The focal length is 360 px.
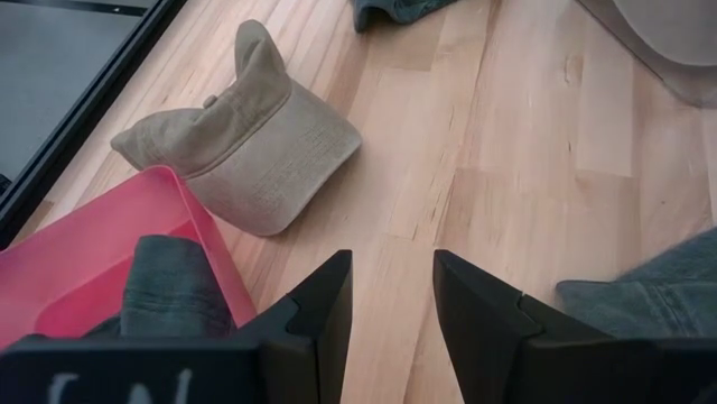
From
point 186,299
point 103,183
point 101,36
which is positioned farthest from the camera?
point 101,36

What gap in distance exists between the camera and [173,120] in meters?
0.297

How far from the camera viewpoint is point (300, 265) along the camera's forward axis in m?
0.295

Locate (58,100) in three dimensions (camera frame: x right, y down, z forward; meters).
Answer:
(-1.557, -0.542, 1.845)

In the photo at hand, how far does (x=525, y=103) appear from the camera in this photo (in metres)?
0.333

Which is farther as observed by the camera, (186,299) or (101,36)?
(101,36)

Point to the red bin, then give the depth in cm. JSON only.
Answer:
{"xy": [83, 253], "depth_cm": 29.6}

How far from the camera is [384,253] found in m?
0.289

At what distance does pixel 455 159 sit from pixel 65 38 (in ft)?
8.813

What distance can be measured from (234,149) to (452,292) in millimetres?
251

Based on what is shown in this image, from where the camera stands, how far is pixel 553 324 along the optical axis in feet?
0.202

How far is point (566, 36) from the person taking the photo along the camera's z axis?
0.362 meters

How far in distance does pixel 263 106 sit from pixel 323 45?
14.8 cm

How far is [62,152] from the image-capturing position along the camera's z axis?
14.89 inches

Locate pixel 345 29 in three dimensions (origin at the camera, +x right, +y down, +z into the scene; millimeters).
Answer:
(-18, -201, 412)

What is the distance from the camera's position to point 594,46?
1.154ft

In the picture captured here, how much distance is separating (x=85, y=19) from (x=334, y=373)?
9.409 ft

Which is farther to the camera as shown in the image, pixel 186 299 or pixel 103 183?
pixel 103 183
